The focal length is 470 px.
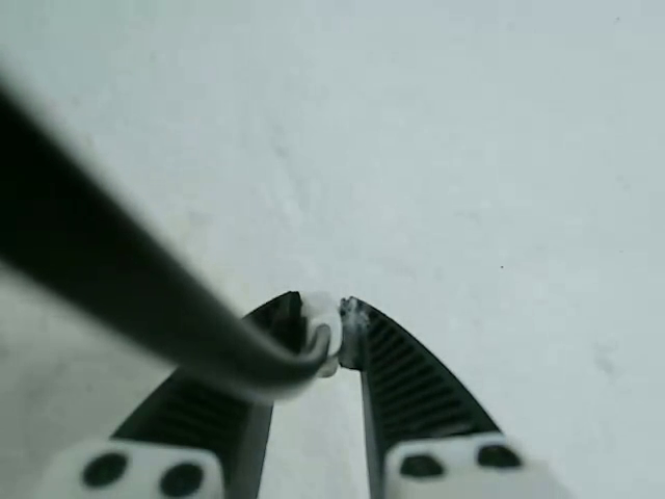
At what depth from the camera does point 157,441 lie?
80 millimetres

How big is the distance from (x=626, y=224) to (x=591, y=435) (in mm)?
106

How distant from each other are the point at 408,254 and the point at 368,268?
0.070 ft

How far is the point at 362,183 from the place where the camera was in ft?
0.774

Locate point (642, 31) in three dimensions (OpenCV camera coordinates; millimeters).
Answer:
(189, -126, 280)

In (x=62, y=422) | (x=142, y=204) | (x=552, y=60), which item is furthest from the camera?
(x=552, y=60)

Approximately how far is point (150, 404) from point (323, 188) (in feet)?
0.520

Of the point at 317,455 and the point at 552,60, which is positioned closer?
the point at 317,455

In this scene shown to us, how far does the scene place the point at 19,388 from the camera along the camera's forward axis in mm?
196

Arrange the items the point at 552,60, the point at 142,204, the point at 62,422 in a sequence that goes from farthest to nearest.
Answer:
the point at 552,60 → the point at 142,204 → the point at 62,422

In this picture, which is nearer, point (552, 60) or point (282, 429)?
point (282, 429)

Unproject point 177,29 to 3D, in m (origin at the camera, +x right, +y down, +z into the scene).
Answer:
(-0.079, -0.113, 0.251)

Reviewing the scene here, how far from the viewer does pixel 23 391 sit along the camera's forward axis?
19.6 cm

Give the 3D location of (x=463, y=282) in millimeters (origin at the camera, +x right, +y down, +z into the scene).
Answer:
(66, 19, 226)

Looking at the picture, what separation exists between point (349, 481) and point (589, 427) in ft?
0.362

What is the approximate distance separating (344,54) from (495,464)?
0.227 metres

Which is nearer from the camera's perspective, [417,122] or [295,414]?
[295,414]

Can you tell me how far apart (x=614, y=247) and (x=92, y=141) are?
26.3cm

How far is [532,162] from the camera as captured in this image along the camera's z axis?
0.248 meters

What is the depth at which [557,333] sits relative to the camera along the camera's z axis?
22.3cm

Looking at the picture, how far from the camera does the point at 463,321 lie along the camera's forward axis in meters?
0.221

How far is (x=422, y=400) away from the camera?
9.3 cm

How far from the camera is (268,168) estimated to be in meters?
0.234
